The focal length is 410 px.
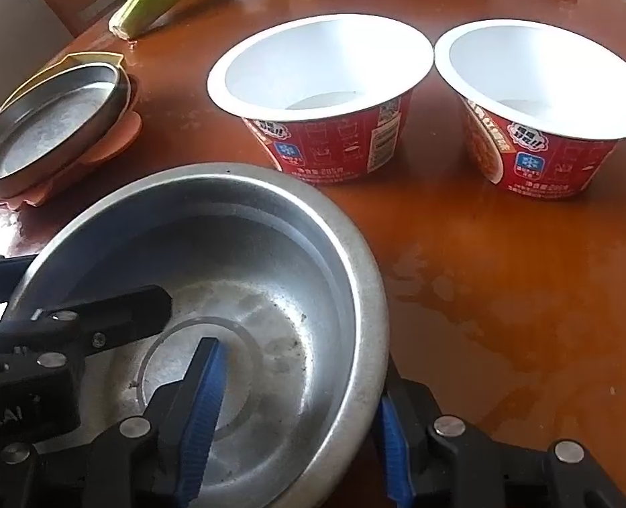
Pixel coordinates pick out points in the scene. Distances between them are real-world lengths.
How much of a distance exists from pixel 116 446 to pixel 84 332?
5.3 cm

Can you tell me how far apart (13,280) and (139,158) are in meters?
0.130

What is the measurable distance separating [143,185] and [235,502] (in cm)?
12.4

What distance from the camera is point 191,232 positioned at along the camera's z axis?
0.164 m

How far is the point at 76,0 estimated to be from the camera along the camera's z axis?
0.867 m

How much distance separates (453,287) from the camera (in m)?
0.158

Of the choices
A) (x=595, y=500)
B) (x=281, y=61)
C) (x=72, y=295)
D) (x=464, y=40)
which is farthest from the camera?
(x=281, y=61)

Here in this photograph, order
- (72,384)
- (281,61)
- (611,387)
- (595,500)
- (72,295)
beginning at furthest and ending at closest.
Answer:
(281,61) > (72,295) > (611,387) > (72,384) > (595,500)

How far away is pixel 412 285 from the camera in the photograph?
6.34 inches

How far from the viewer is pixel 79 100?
275 millimetres

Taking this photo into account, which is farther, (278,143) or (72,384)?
(278,143)

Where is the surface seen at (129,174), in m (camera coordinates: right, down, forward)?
(-0.115, -0.050, 0.238)

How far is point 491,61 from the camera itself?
192mm

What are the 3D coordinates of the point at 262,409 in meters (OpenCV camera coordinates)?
(-0.017, 0.054, 0.135)

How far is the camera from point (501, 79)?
7.89 inches

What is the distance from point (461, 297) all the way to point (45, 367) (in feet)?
0.466

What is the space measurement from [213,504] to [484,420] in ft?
0.310

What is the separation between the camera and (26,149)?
245mm

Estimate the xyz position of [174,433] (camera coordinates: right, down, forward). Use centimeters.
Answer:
(-2.9, 3.8, 7.8)

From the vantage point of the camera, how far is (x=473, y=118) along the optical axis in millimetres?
162

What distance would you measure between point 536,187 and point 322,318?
0.375ft

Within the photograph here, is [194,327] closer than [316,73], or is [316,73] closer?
[194,327]
